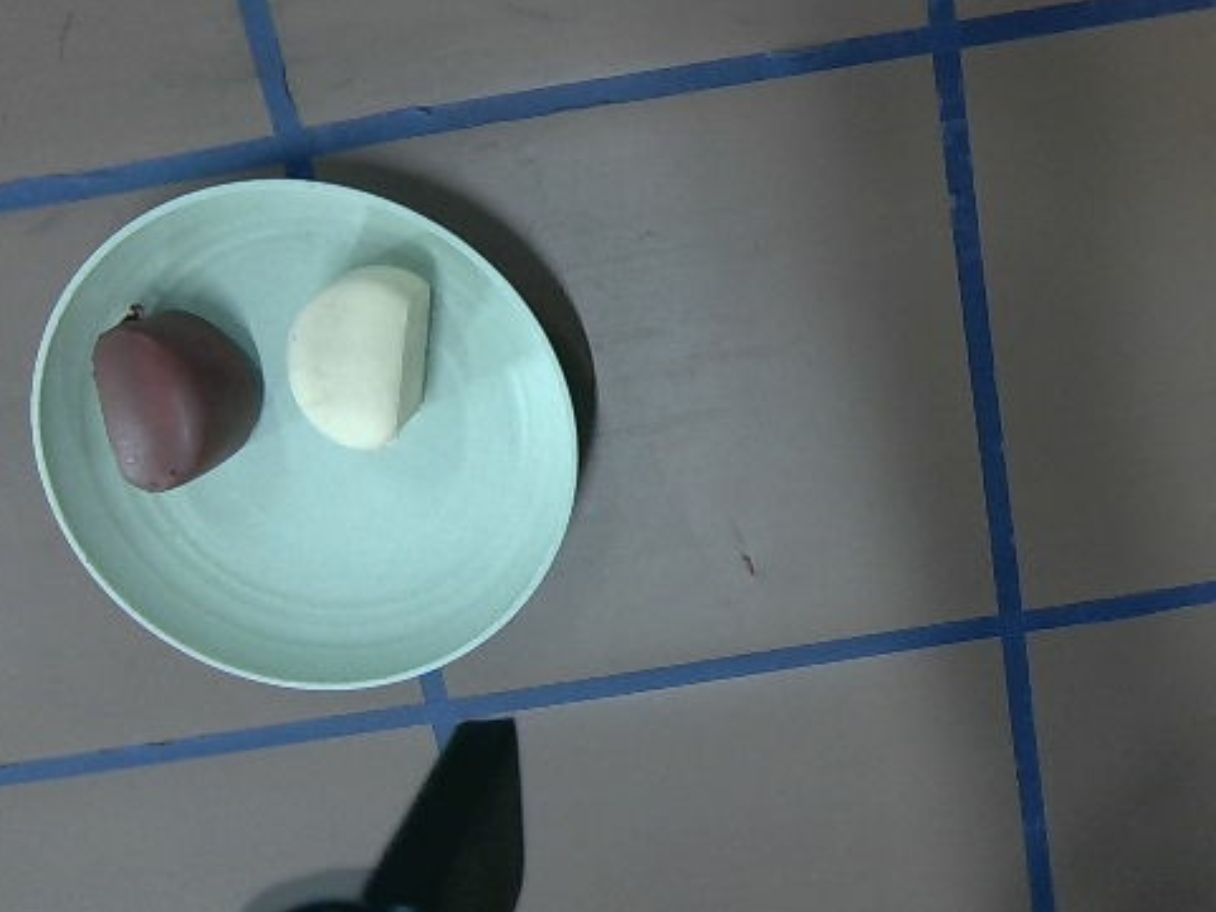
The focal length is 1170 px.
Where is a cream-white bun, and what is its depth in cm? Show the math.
Pixel: (362, 360)
Edges: (351, 447), (363, 268)
Apparent size = sqrt((363 - 351)^2 + (447 - 268)^2) = 179 px
Real size ≈ 6.3 cm
Distance = focal length * real size / apparent size = 1170 * 6.3 / 179 = 41.2 cm
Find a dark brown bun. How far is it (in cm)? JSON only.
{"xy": [163, 405], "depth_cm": 40.9}
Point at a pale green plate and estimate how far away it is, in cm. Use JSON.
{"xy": [342, 572], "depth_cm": 46.4}
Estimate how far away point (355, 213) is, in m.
0.420
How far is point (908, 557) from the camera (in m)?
0.472
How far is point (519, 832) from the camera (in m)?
0.148
